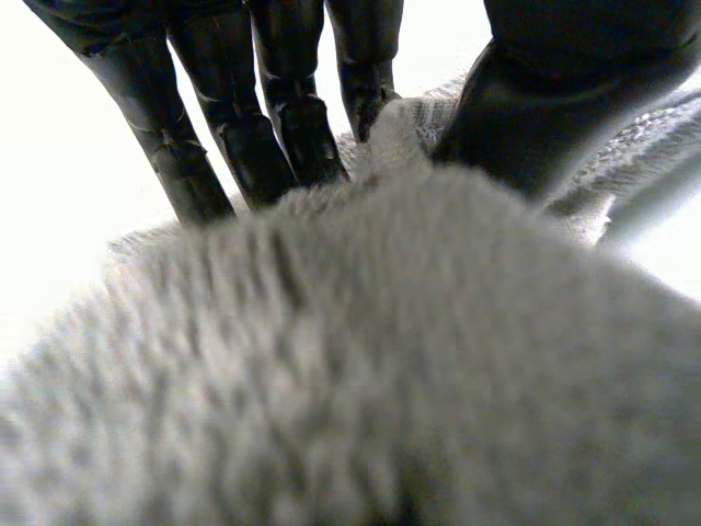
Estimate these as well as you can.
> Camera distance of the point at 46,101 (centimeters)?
About 50.1 centimeters
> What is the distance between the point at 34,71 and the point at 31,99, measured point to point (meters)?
About 0.031 meters
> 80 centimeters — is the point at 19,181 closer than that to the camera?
Yes
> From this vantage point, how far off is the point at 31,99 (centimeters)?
About 49.5 centimeters
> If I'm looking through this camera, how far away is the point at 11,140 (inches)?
About 19.5 inches
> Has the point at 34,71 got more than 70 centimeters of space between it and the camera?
No
